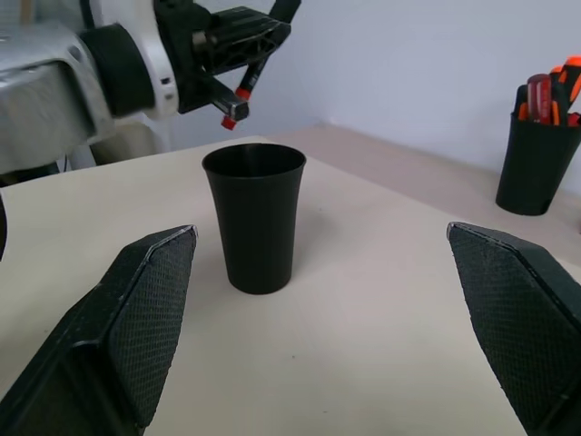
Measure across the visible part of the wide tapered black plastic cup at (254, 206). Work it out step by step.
Physical size: about 12.9 cm
Edges: (254, 143), (254, 293)
Size in pixels = 293 - 143 = 150 px
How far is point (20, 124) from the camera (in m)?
0.16
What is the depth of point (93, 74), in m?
0.18
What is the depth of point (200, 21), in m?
0.20
